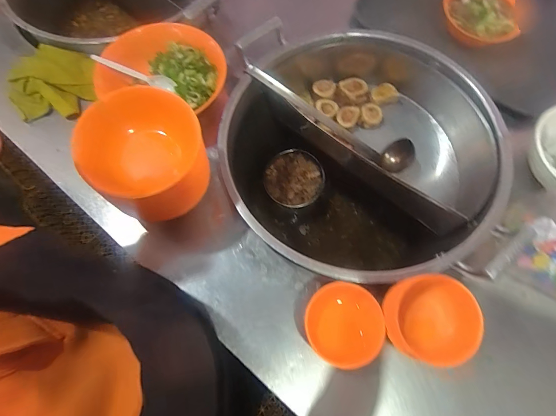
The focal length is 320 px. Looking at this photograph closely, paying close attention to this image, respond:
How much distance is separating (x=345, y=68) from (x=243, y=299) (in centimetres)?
52.2

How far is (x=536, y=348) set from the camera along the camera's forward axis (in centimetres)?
46.9

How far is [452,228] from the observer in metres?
0.58

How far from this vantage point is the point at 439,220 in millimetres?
586

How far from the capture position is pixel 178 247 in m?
0.52

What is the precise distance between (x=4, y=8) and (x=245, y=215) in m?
0.70

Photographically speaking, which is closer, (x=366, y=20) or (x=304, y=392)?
(x=304, y=392)

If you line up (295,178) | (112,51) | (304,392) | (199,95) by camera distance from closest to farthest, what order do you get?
(304,392) < (199,95) < (112,51) < (295,178)

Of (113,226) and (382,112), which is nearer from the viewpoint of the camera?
(113,226)

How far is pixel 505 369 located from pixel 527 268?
15.8cm

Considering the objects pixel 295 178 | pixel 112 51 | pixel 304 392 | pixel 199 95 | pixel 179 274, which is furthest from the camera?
pixel 295 178

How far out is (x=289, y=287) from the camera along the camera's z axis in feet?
1.64

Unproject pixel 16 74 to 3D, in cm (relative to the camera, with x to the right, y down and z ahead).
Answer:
(-50.7, -25.9, 62.4)

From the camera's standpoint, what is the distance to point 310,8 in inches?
31.84

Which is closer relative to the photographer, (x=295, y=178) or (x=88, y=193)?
(x=88, y=193)

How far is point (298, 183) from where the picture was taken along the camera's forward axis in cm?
79.0

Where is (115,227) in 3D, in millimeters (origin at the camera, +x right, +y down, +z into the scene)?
(-286, 35, 564)

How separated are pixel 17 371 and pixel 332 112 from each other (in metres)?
0.63

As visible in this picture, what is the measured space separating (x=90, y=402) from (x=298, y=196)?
618 mm

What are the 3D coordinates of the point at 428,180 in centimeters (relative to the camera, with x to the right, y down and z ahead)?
(29.0, -5.3, 62.1)

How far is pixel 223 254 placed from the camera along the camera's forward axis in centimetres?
51.4

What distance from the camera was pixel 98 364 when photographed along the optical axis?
0.765 feet

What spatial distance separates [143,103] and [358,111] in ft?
1.39
